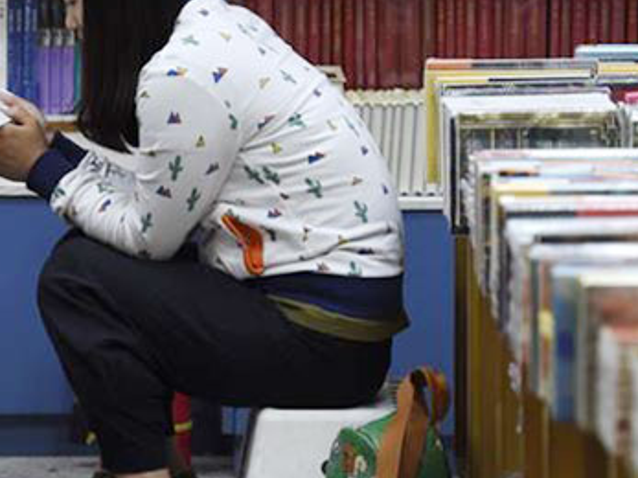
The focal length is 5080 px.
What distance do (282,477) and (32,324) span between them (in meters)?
2.16

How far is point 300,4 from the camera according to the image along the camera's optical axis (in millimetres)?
10964

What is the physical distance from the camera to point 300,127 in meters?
8.16

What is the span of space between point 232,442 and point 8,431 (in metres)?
0.47

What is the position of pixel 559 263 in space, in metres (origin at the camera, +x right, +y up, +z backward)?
(0.27, -0.03, -5.80)

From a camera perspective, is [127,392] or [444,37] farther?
[444,37]

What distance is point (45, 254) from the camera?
10.3m

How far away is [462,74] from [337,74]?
108 cm

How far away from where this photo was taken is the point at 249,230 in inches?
325

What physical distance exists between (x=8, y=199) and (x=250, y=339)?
2.11 m

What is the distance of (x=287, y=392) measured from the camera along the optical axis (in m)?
8.33

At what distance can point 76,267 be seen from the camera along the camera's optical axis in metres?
8.32

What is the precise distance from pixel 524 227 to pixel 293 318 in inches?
74.8

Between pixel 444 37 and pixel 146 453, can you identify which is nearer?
pixel 146 453

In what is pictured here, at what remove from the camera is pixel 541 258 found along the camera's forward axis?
592 cm

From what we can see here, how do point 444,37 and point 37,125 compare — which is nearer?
point 37,125

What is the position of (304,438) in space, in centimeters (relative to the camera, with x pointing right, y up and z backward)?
(-2, -32, -824)

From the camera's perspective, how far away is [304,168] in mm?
8184

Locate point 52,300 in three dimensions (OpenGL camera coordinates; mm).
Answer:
(-440, -102, -8381)

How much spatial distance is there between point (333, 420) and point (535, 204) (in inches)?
64.3

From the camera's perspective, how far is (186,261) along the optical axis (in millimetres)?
8350
